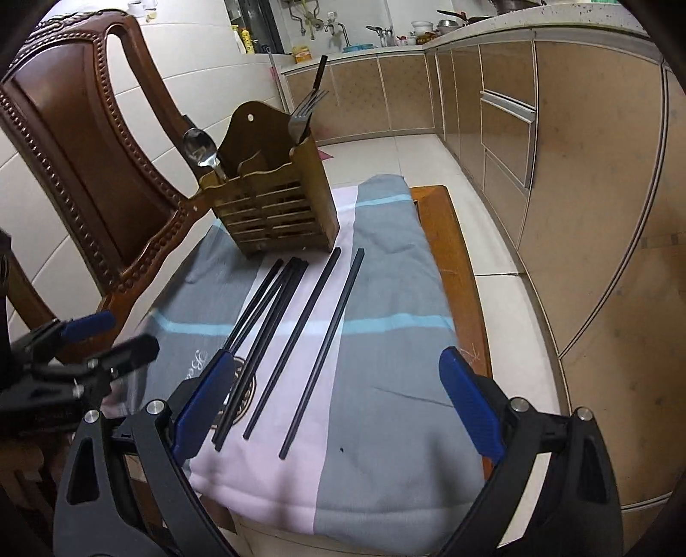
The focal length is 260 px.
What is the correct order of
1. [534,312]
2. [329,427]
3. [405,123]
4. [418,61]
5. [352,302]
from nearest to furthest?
[329,427]
[352,302]
[534,312]
[418,61]
[405,123]

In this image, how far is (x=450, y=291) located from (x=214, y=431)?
261mm

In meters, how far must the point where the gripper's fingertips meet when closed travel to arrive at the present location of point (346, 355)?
0.09

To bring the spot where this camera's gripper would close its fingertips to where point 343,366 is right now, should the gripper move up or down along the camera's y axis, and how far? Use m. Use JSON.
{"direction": "down", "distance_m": 0.036}

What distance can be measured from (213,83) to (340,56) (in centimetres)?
114.0

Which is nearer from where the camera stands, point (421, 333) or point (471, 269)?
point (421, 333)

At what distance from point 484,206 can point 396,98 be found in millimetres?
1311

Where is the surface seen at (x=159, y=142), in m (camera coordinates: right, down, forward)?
(-0.643, -0.485, 0.687)

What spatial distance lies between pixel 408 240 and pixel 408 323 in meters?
0.11

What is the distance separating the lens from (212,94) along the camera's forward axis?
0.91 m

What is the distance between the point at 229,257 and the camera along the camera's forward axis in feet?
1.27

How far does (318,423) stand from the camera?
0.18 m

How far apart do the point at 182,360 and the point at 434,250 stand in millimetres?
323

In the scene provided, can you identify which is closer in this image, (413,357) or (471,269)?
(413,357)

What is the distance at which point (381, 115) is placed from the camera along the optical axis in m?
1.84

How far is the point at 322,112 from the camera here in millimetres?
1888

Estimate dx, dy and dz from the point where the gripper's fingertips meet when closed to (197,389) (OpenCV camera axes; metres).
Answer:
(-0.051, 0.002, -0.053)

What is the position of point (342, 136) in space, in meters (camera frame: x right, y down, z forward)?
(0.023, -1.214, 2.033)

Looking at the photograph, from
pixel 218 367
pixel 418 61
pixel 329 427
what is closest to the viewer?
pixel 218 367

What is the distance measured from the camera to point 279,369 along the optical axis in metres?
0.22

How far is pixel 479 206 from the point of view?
103.0 cm

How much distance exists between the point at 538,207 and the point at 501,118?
12.84 inches

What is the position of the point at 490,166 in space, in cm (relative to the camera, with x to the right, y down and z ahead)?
(58.8, -43.5, 83.9)

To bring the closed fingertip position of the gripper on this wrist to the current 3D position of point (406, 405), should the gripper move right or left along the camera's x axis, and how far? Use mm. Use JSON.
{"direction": "right", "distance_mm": 47}

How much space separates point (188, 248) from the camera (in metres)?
0.43

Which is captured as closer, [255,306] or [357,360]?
[357,360]

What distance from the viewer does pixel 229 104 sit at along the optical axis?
1051 millimetres
